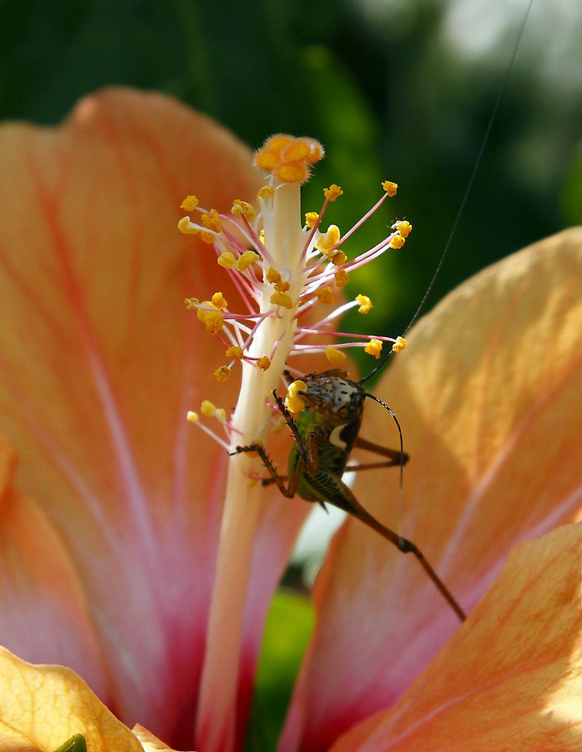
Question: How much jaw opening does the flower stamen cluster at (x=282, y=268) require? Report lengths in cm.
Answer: approximately 2.3 centimetres

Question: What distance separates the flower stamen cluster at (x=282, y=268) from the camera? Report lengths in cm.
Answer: approximately 15.4 centimetres

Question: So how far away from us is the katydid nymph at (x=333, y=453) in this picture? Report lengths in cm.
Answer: approximately 16.5 centimetres

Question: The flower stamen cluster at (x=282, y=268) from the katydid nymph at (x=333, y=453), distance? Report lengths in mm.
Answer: approximately 24 millimetres

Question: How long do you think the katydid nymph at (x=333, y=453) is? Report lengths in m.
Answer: approximately 0.034 metres

